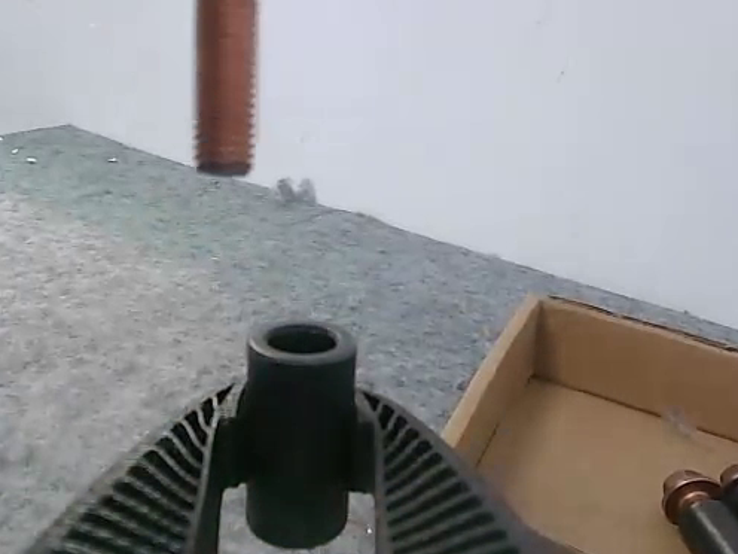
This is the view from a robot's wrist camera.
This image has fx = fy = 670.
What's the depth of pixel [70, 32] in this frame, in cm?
I'd estimate 61.7 cm.
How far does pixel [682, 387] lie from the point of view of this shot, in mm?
294 mm, roughly.
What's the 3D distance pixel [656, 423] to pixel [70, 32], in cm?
Close to 59.2 cm.
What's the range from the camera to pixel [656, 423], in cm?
Roughly 29.8 cm.
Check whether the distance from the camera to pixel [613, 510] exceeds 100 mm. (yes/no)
yes
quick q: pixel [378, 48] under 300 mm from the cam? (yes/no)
no
